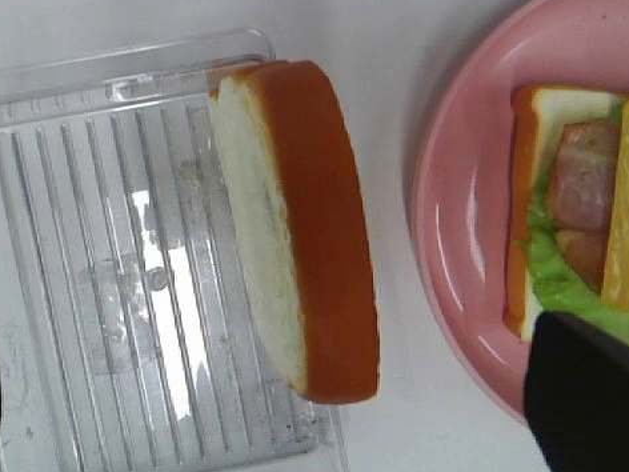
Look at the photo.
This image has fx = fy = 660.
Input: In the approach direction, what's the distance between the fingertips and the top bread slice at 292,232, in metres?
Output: 0.041 m
